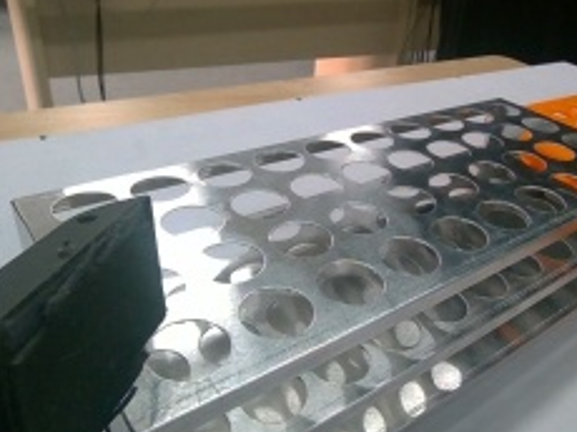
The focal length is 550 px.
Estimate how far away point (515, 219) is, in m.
0.19
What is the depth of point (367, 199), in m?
0.19
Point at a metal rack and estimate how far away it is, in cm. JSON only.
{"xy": [367, 244], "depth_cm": 16.6}
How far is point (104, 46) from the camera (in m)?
1.45
